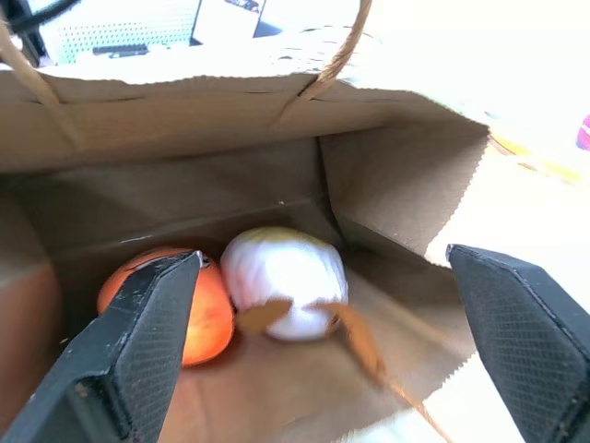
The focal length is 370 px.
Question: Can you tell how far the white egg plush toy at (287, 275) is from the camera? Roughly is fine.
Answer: 0.20m

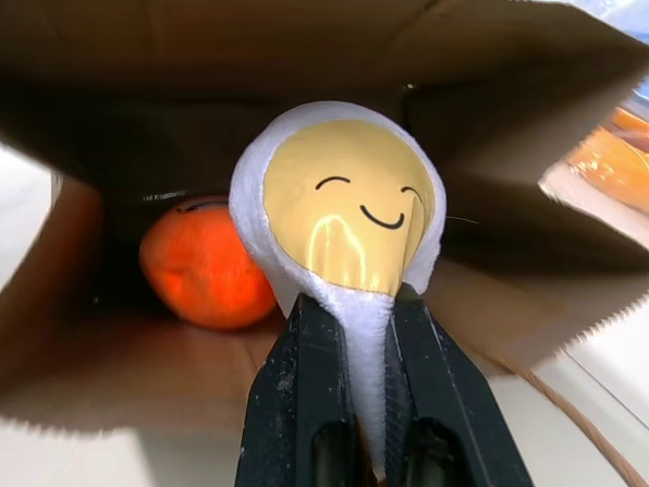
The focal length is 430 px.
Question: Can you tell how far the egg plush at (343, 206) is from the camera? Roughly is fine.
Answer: 0.09m

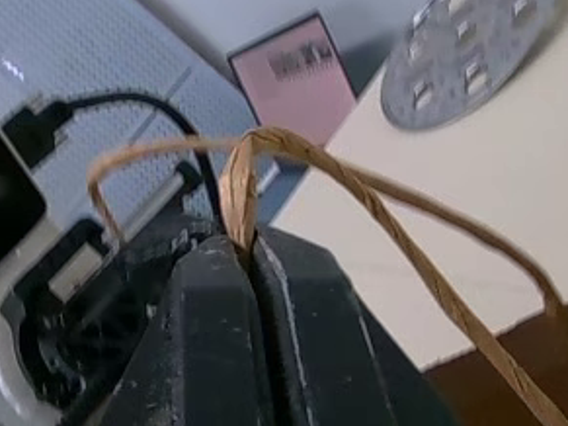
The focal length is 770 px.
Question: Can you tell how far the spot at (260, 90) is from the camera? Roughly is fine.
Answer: 1.09m

